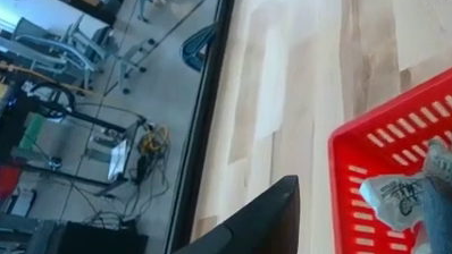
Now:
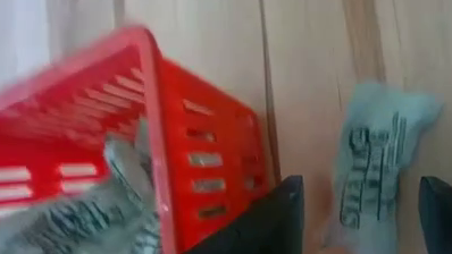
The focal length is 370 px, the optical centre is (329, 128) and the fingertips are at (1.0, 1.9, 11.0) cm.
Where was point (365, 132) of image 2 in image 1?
out of view
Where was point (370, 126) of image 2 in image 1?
out of view
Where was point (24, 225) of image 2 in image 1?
[387, 184]
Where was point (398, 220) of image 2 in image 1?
out of view
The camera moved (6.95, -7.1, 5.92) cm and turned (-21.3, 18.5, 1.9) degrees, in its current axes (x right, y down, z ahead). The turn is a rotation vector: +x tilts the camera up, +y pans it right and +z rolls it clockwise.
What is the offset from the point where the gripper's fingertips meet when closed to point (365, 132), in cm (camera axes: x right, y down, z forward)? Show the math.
In image 1: out of view, so can't triangulate
Estimated depth ≈ 11.0 cm
Right of the camera = (x − centre x) × depth / focal length = (365 − 329) × 11.0 / 370 = 1.1 cm
Down from the camera = (y − centre y) × depth / focal length = (132 − 128) × 11.0 / 370 = 0.1 cm
From the fingertips = (right, down, depth) − fingertips = (1.1, 0.1, 11.0) − (1.0, 1.9, 11.0) = (0.1, -1.8, 0.0) cm
Would the fingertips close on that exact spot? maybe
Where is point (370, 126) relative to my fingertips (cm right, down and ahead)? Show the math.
In image 1: out of view, so can't triangulate
Estimated depth ≈ 11.0 cm
Right of the camera = (x − centre x) × depth / focal length = (370 − 329) × 11.0 / 370 = 1.2 cm
Down from the camera = (y − centre y) × depth / focal length = (126 − 128) × 11.0 / 370 = -0.1 cm
From the fingertips = (right, down, depth) − fingertips = (1.2, -0.1, 11.0) − (1.0, 1.9, 11.0) = (0.2, -2.0, 0.0) cm
Would the fingertips close on that exact spot? no
